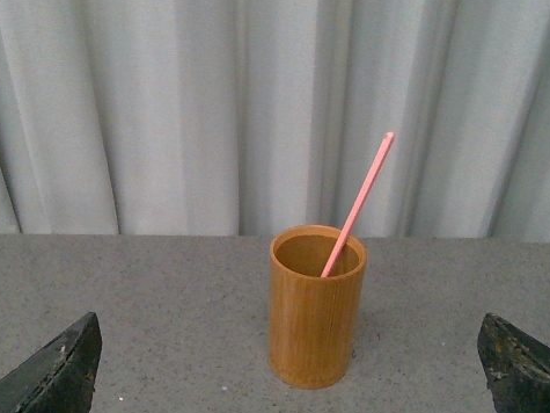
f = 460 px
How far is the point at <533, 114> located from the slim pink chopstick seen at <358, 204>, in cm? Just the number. 36.4
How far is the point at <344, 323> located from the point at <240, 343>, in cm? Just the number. 12.8
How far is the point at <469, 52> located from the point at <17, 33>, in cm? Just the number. 53.3
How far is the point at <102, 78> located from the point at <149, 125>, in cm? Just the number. 8.2
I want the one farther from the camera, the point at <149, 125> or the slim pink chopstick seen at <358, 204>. point at <149, 125>
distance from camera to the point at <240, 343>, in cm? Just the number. 47.1
